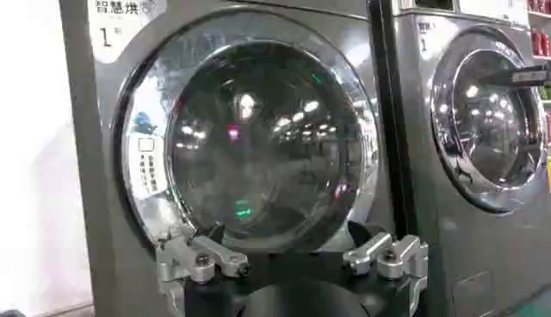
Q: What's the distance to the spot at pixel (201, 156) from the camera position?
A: Looks like 56.9 cm.
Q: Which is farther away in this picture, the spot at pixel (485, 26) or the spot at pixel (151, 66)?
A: The spot at pixel (485, 26) is farther.
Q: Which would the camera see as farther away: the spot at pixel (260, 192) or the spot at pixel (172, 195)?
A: The spot at pixel (260, 192) lies farther out.
